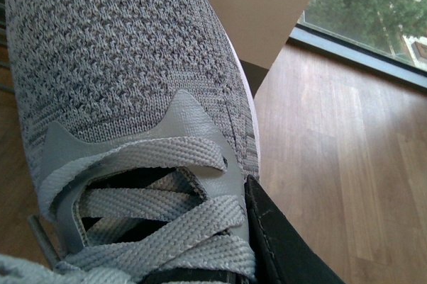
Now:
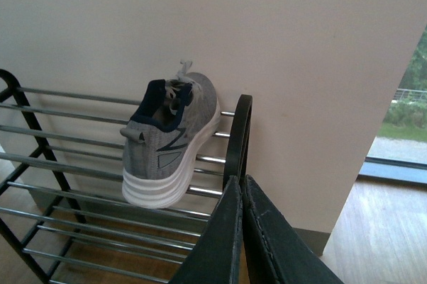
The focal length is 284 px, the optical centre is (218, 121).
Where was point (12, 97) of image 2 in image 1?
out of view
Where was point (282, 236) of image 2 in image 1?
on the gripper
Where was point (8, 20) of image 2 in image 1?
out of view
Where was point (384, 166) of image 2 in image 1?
hidden
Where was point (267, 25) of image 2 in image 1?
out of view
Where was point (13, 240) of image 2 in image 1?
out of view
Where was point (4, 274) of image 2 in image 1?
out of view
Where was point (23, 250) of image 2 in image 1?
out of view
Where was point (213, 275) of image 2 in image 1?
on the gripper
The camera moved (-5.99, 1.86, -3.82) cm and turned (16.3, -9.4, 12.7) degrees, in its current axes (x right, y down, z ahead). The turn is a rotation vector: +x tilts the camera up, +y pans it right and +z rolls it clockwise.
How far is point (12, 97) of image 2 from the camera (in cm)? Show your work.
Same point in image 1: out of view, so can't triangulate
Depth ≈ 52.6 cm
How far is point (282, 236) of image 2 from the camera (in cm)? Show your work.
Same point in image 1: it moves with the camera, so can't triangulate
Depth ≈ 6.9 cm
